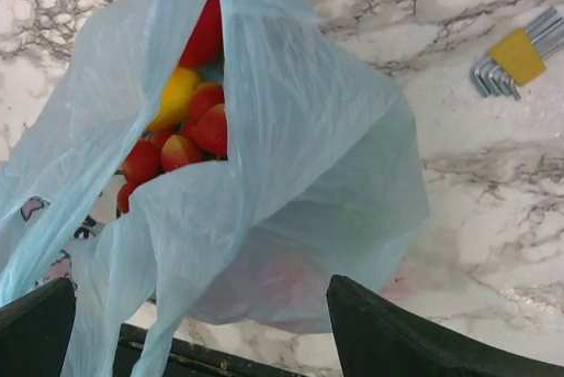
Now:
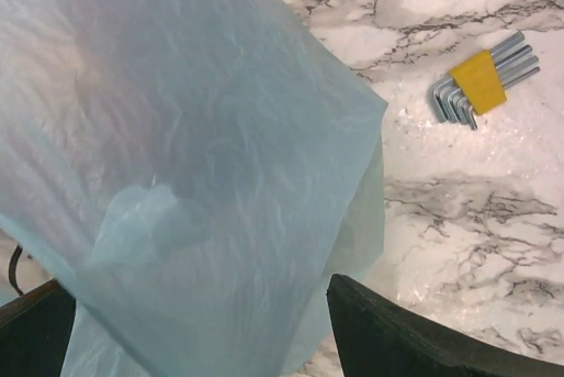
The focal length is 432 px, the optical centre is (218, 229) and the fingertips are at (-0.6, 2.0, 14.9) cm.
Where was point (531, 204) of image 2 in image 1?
out of view
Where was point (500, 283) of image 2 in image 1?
[562, 238]
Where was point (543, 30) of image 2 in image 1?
out of view
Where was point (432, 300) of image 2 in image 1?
[495, 260]
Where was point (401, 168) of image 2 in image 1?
[452, 143]
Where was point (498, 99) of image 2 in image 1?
[538, 69]
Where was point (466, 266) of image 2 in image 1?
[525, 225]
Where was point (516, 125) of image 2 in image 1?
[560, 90]
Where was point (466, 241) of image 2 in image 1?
[523, 202]
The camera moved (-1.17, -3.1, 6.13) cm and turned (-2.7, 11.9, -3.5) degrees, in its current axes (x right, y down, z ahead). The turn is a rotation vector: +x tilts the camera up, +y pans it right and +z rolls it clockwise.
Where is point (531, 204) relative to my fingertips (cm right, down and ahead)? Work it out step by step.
Match in image 1: out of view, so can't triangulate
Depth by eye ≈ 26.6 cm
Right of the camera ≈ 19.6 cm
Down from the camera ≈ -1.6 cm
Offset = (right, down, depth) - fingertips = (19.6, -1.6, 26.6) - (-0.6, 2.0, 14.9) = (20.2, -3.6, 11.7) cm
Between the fingers? no
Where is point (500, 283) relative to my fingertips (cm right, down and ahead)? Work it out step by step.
Match in image 1: (562, 238)
Lens distortion: small
Without the rotation = (562, 238) rotated by (2.7, -11.9, 3.5) degrees = (434, 234)
Disparity in x = 434 - 500 = -66 px
Pixels from centre = 434 - 218 = 216 px
Depth = (focal length · move right - pixels from centre · move ahead) / disparity = (432 · (-1.17) - 216 · 6.13) / (-66) = (-505.44 - 1324.08) / (-66) = -1829.52 / (-66) = 27.7 cm
Right of the camera ≈ 18.4 cm
Down from the camera ≈ 3.4 cm
Offset = (right, down, depth) - fingertips = (18.4, 3.4, 27.7) - (-0.6, 2.0, 14.9) = (19.0, 1.4, 12.8) cm
Between the fingers? no
